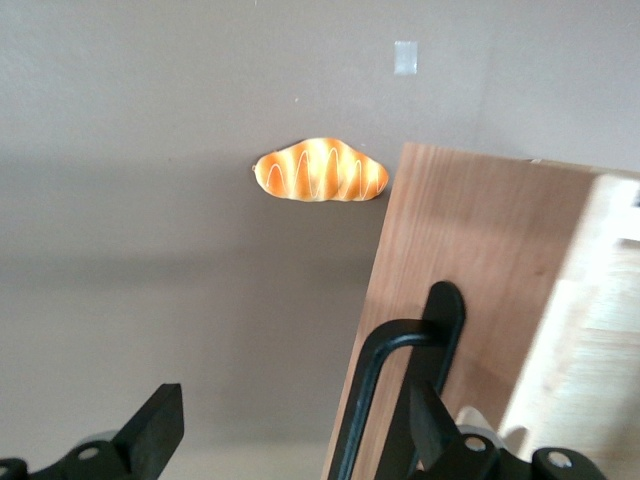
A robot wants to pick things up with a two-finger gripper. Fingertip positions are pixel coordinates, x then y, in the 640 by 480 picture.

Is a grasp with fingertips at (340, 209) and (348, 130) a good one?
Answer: Yes

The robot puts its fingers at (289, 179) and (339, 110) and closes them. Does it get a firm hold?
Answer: No

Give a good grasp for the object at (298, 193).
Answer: [[321, 208], [322, 126]]

